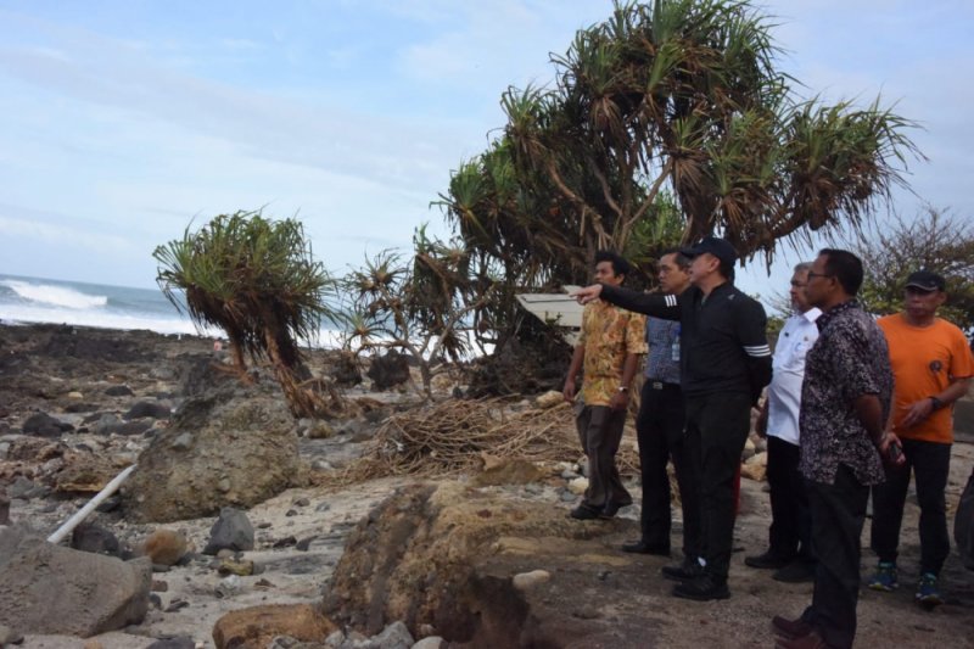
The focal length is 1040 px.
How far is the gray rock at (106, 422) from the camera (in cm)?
1393.0
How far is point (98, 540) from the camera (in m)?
6.727
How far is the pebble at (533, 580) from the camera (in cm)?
474.0
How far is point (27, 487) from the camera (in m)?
9.508
